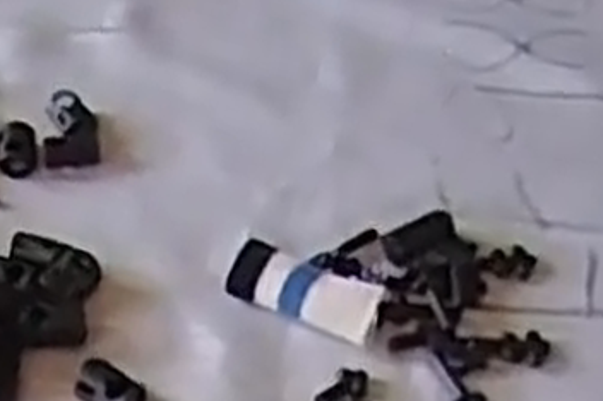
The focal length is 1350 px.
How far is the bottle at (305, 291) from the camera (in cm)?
40.7
